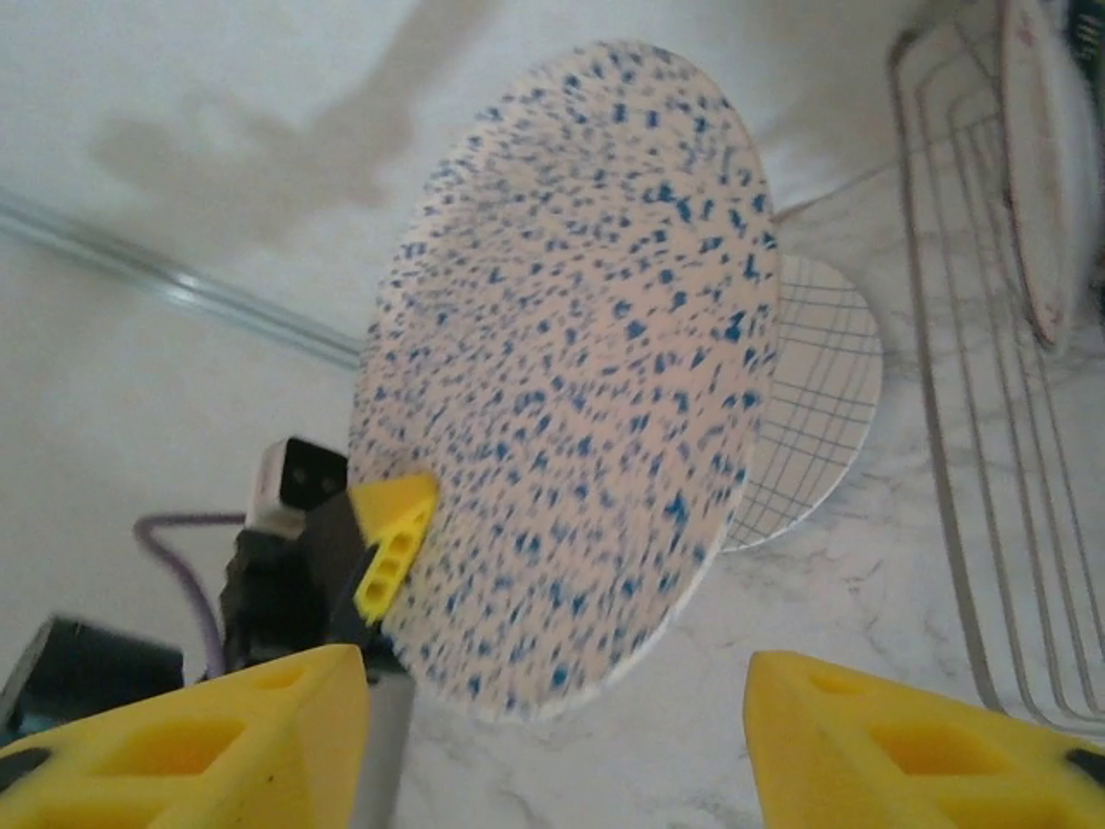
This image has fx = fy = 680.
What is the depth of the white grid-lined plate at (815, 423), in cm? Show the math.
True size: about 19.5 cm
Edges: (793, 523), (841, 276)
Size in the image = sqrt((841 - 793)^2 + (523 - 276)^2) = 252 px
Distance from the camera = focal length * true size / size in the image = 680 * 19.5 / 252 = 52.6 cm
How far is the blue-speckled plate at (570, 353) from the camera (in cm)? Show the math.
True size: about 23.3 cm
Edges: (474, 712), (653, 46)
Size in the image = sqrt((653 - 474)^2 + (712 - 46)^2) = 690 px
Distance from the camera = focal length * true size / size in the image = 680 * 23.3 / 690 = 23.0 cm
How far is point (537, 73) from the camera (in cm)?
27.4
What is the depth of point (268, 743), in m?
0.065
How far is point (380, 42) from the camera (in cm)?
46.2
